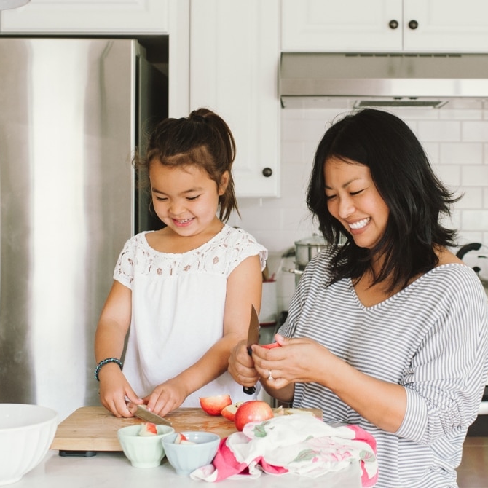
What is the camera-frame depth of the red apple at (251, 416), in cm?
127.7
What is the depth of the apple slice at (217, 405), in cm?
143.8
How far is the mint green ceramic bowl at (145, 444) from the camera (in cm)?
119.8
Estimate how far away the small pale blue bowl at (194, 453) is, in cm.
116.3
